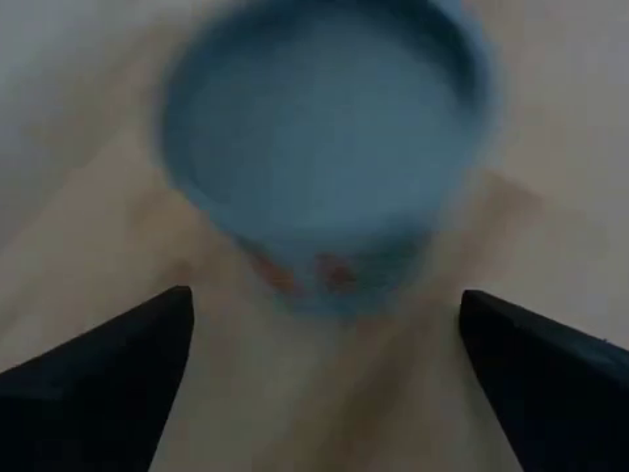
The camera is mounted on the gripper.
### What is the depth value of the spot at column 557, row 218, in cm? Round it.
12 cm

### The spot at column 87, row 243 is less than 6 cm from camera, true?
nope

### Need depth of the spot at column 143, row 320 from the camera. Report lengths in cm. Round it.
8 cm

### Find the distance between the spot at column 603, row 206 and the camera. Report lengths in cm. Round it.
12 cm

### what is distance of the spot at column 558, row 230 to the camera
Report lengths in cm. Round it.
12 cm

### Estimate depth: the spot at column 9, row 291. Report lengths in cm. Round it.
13 cm

